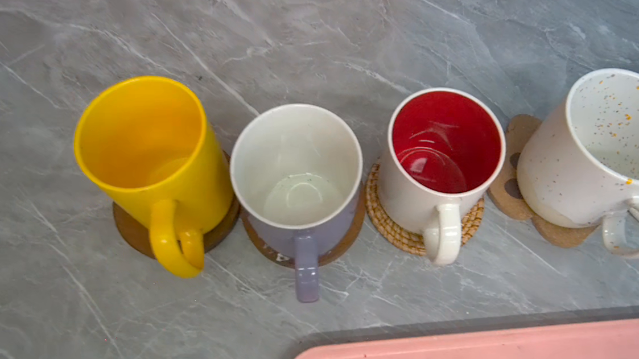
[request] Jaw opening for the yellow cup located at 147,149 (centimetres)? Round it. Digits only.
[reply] 7
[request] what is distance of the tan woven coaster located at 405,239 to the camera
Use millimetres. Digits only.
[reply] 332
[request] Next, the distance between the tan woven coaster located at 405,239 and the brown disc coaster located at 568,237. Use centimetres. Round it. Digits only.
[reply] 14
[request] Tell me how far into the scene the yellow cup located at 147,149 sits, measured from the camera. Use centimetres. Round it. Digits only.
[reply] 30
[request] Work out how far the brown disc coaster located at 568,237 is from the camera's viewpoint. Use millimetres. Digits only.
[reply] 334
